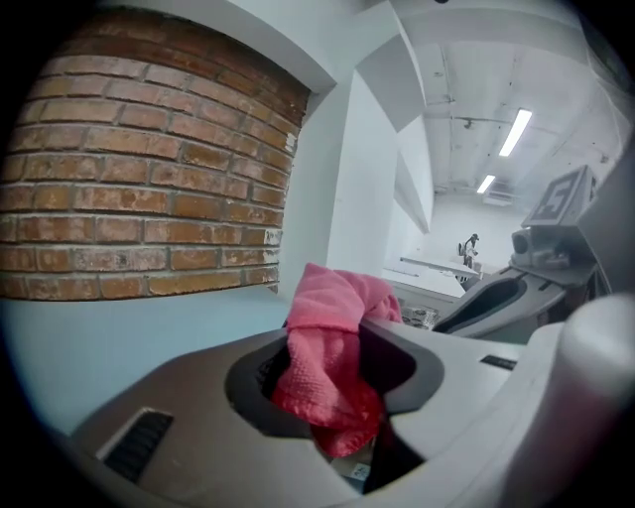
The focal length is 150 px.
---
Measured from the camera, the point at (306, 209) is 0.39 metres away.
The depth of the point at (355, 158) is 0.36 metres.
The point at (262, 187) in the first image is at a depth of 0.37 metres.
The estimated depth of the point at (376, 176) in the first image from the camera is 0.46 metres.
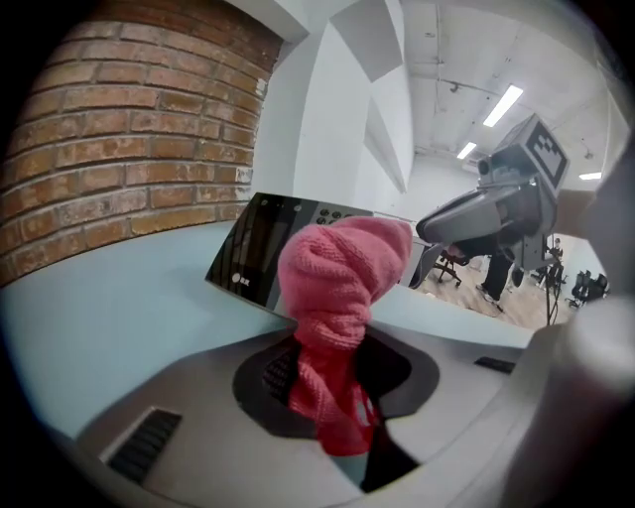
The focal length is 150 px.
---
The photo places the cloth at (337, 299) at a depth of 0.07 metres.
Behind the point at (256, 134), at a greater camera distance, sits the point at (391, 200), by 2.42 metres.
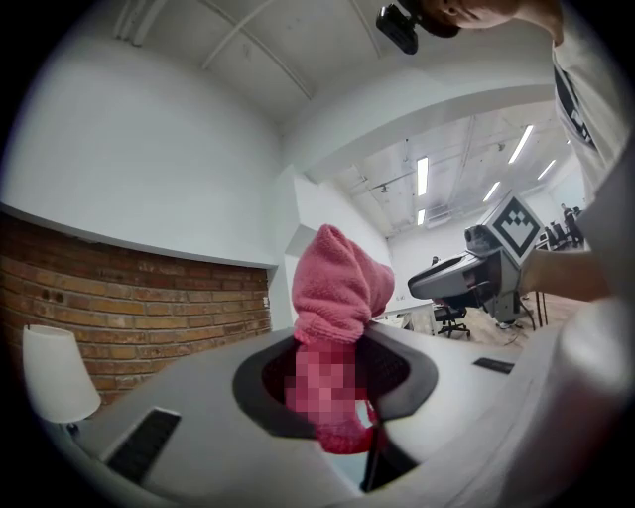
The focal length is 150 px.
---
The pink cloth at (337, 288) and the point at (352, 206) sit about 3.05 metres from each other.
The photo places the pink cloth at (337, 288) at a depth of 0.08 metres.
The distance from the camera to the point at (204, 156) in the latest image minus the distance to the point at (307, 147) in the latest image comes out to -0.49 metres.
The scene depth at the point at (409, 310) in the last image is 1.82 metres.
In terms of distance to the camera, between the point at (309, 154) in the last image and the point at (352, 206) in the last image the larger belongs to the point at (352, 206) in the last image.
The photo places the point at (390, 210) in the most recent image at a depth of 4.01 metres.
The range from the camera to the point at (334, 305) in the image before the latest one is 0.07 metres.
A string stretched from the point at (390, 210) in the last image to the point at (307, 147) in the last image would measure 3.56 metres.
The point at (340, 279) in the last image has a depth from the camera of 0.08 metres.
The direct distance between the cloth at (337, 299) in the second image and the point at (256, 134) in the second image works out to 0.55 metres.
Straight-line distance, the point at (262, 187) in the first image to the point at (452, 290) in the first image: 0.84 metres.
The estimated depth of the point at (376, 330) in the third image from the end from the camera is 0.07 metres.
